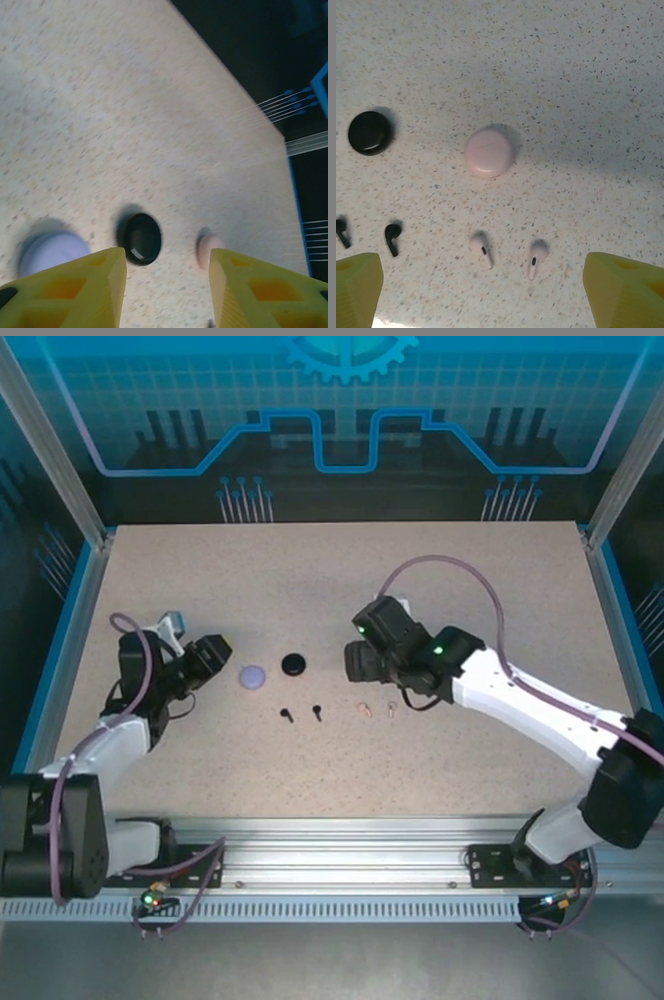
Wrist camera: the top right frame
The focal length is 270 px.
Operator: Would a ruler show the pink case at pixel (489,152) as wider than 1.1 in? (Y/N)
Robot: Y
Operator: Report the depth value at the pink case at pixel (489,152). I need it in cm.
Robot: Around 26 cm.
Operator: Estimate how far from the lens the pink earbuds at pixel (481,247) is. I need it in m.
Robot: The camera is 0.25 m from the pink earbuds at pixel (481,247).
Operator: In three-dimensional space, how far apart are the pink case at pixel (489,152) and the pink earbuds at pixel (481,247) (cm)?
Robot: ~9 cm
